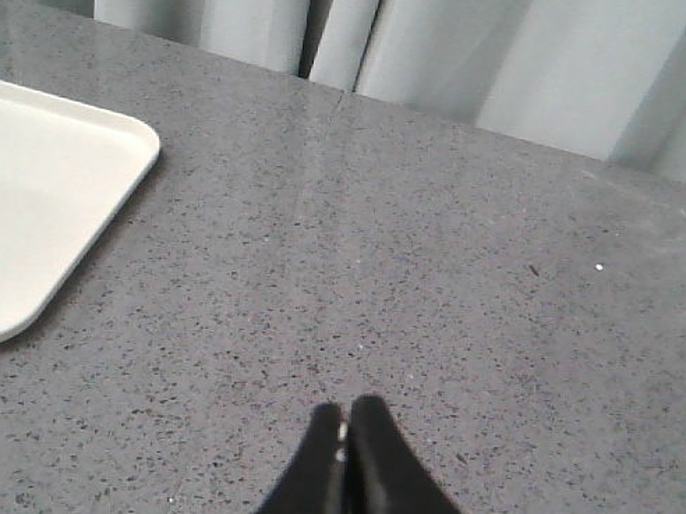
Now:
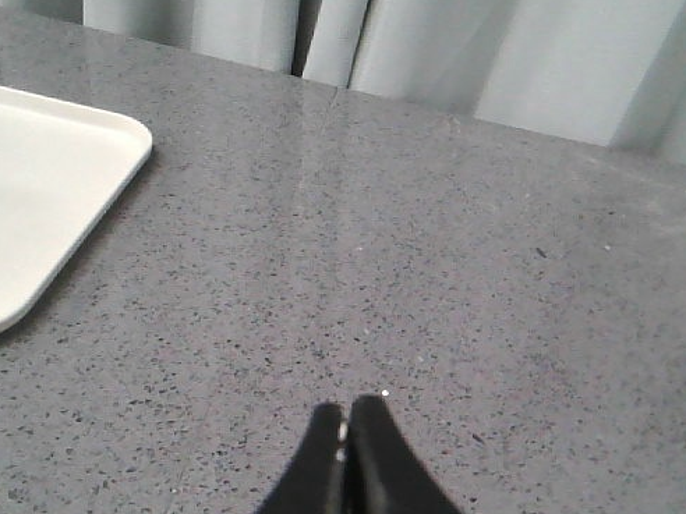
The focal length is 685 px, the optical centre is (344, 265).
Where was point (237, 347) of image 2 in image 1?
[236, 359]
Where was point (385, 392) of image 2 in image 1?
hidden
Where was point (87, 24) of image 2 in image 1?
[97, 18]
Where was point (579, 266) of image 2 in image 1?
[570, 286]
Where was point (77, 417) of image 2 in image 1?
[81, 424]
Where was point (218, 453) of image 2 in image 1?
[213, 464]
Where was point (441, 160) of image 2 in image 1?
[442, 172]
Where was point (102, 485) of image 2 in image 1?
[103, 493]
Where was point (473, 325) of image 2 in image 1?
[463, 343]
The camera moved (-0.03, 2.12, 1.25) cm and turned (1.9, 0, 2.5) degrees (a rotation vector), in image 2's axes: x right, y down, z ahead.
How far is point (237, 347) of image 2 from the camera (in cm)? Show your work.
Match in image 1: (236, 359)
Lens distortion: small
With the camera's turn undone = (236, 359) rotated by (-1.9, 0, -2.5) degrees = (240, 387)
Shift in y = 387 − 347 = 40 px
Pixels from centre = 387 − 265 = 122 px
Depth = (focal length × move down − pixels from centre × move ahead) ÷ shift = (685 × 2.12 − 122 × 1.25) ÷ 40 = (1452.2 − 152.5) ÷ 40 = 1299.7 ÷ 40 = 32.5 cm
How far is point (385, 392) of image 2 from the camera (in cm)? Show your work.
Match in image 1: hidden, so can't triangulate
Depth ≈ 32.8 cm
